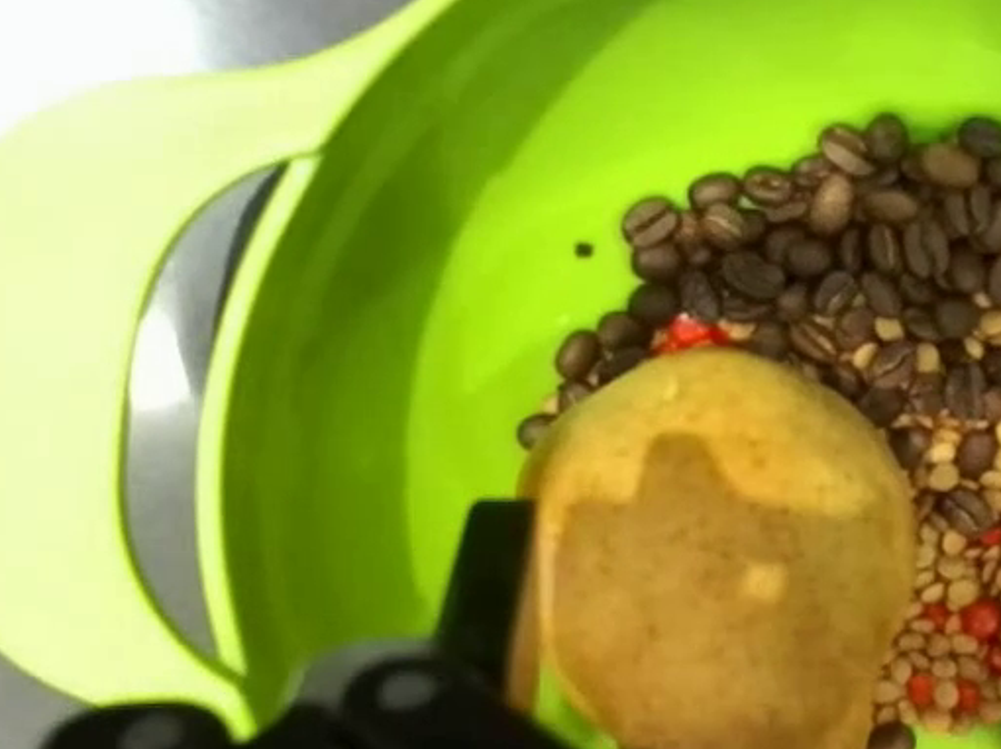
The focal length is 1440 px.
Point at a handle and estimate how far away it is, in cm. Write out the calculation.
Position in the image: (77, 200)
Edge pixels: (51, 685), (173, 79)
Span in the image = sqrt((173 - 51)**2 + (685 - 79)**2) = 618 px
Actual span ~ 8.4 cm
Depth = focal length * actual span / span in the image = 1440 * 8.4 / 618 = 19.6 cm
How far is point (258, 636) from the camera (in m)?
0.207
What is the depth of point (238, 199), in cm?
27.1
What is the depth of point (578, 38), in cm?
24.4
